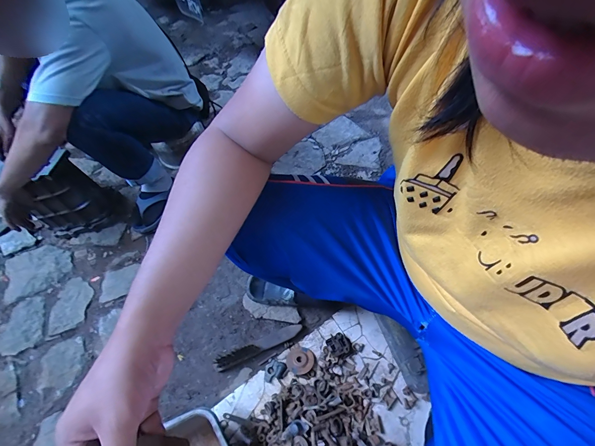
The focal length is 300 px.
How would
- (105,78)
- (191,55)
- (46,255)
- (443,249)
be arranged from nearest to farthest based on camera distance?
1. (443,249)
2. (105,78)
3. (46,255)
4. (191,55)

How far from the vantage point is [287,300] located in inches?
30.48

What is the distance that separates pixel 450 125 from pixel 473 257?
14.2 cm

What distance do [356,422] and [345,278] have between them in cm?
44.6

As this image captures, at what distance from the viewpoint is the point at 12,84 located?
2.589 ft

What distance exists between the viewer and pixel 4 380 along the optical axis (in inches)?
30.13

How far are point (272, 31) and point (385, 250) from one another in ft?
1.039

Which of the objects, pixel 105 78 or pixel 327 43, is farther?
pixel 105 78

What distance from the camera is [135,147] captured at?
83.5 centimetres

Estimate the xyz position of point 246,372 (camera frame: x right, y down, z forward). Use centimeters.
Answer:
(-13.0, 38.2, 75.9)

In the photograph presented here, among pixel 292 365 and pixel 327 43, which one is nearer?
pixel 327 43

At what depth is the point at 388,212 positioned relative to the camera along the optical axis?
455mm

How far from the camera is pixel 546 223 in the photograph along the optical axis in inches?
8.46

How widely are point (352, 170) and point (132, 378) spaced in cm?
97.6

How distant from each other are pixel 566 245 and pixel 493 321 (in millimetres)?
129

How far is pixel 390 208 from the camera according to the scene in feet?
1.504

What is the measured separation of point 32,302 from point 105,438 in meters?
0.882

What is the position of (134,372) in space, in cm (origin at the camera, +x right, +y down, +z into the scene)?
(-14.8, 13.6, 27.0)

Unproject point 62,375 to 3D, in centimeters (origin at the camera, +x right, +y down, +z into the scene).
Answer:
(-60.7, 39.4, 76.5)

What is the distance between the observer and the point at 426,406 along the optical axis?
0.691 metres

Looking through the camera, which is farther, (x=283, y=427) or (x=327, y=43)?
(x=283, y=427)

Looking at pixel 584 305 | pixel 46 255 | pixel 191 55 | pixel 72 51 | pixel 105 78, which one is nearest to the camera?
pixel 584 305

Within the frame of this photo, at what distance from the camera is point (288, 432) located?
0.638 meters
